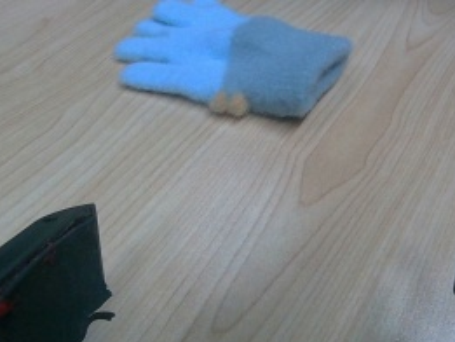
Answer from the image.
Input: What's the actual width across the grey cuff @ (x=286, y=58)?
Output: 0.052 m
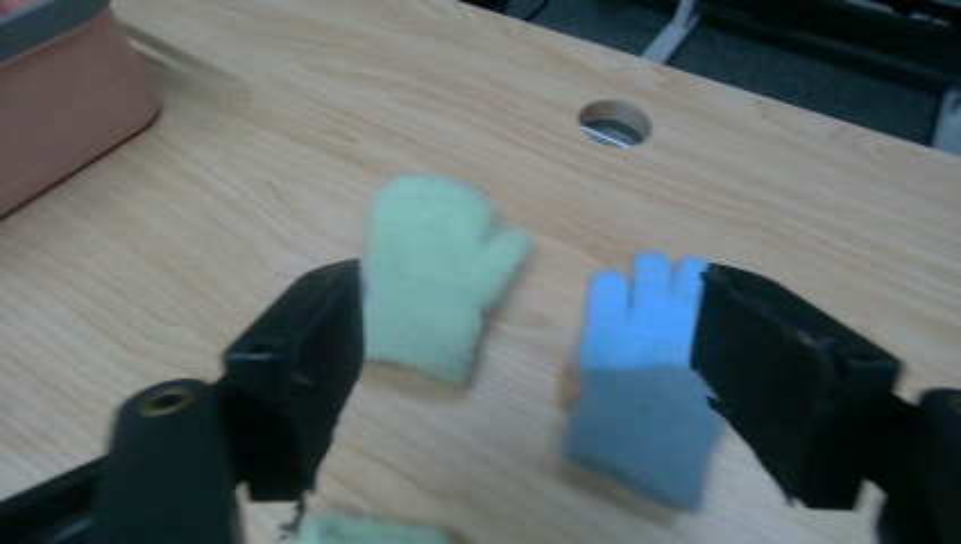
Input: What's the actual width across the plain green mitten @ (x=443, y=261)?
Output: 0.070 m
